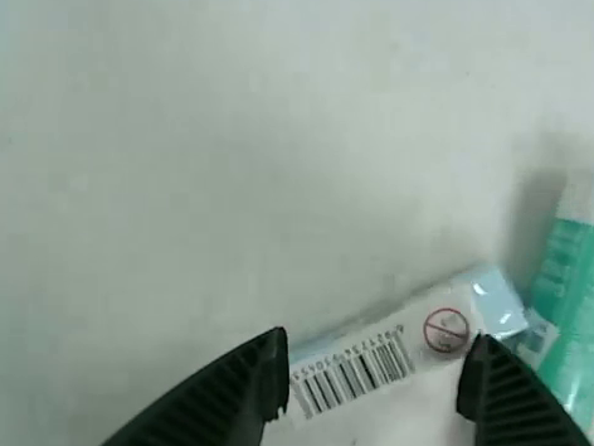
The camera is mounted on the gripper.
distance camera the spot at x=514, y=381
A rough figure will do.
11cm.

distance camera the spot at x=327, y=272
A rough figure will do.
16cm.

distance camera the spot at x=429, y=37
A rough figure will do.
16cm.

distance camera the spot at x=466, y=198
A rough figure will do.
16cm.

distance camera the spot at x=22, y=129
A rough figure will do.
17cm.

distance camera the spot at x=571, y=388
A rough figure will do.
13cm.

